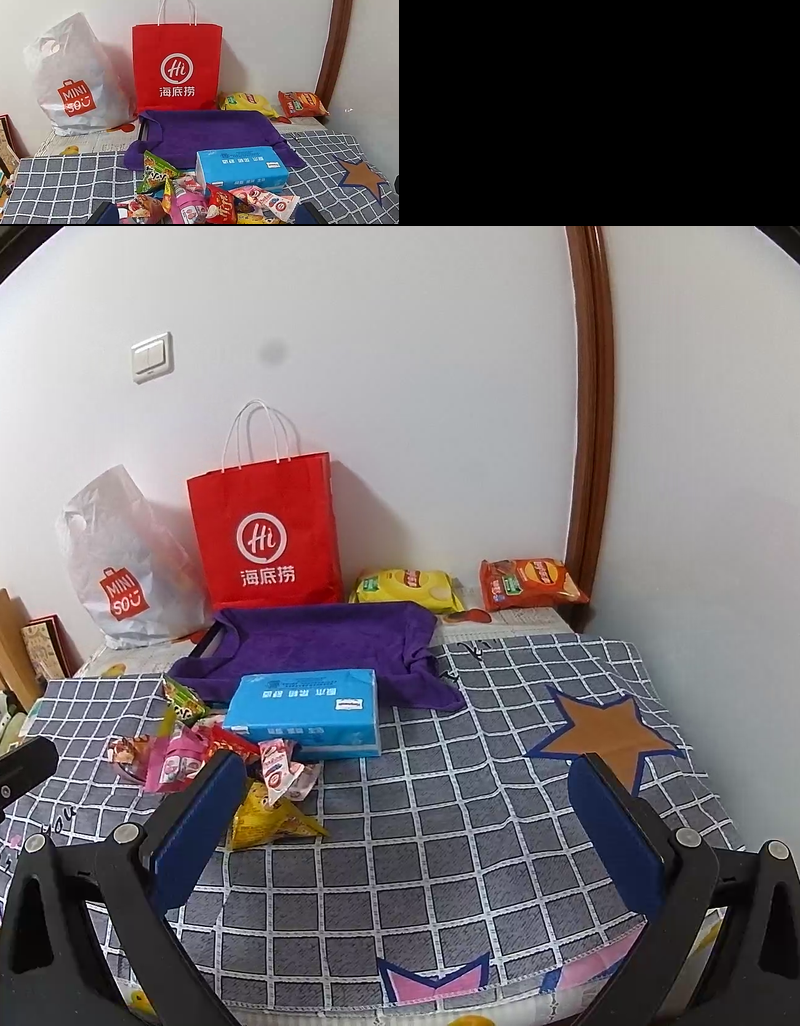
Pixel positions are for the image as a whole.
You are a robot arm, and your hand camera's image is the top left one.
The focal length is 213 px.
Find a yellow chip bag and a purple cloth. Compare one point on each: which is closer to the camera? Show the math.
Yellow chip bag: pixel (246, 102), depth ≈ 64.7 cm
Purple cloth: pixel (208, 132), depth ≈ 55.6 cm
Depths: 55.6 < 64.7
Closer: purple cloth
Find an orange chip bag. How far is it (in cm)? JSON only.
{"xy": [303, 104], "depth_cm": 69.8}
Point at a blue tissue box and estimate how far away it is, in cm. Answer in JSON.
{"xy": [241, 168], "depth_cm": 36.1}
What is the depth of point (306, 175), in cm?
43.1
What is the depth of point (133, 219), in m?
0.266
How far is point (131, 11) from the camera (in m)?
0.485
